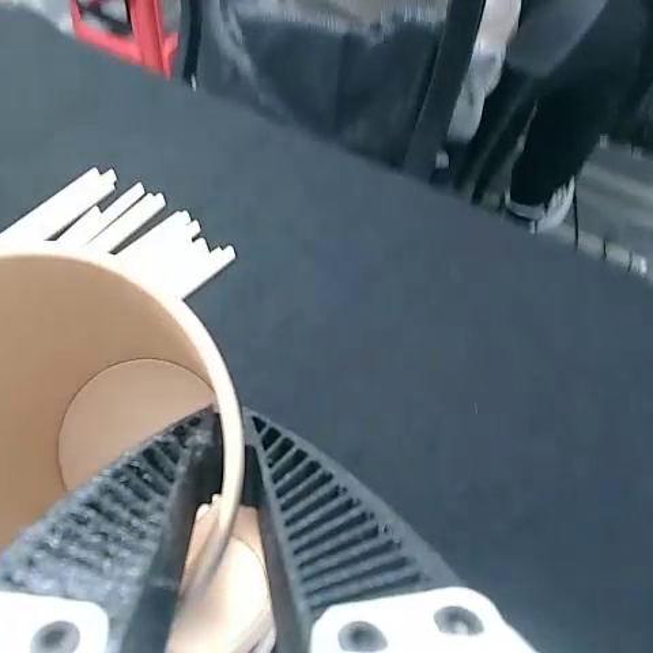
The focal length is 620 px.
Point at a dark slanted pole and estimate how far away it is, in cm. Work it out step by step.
Pixel: (457, 82)
Endpoints: (429, 83), (460, 91)
Apparent size = sqrt((460 - 429)**2 + (91 - 83)**2) = 32 px
True size ~ 3.7 cm
Distance = focal length * true size / apparent size = 620 * 3.7 / 32 = 71.7 cm
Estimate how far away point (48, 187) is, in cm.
50.7
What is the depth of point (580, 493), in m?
0.374
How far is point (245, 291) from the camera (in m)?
0.451
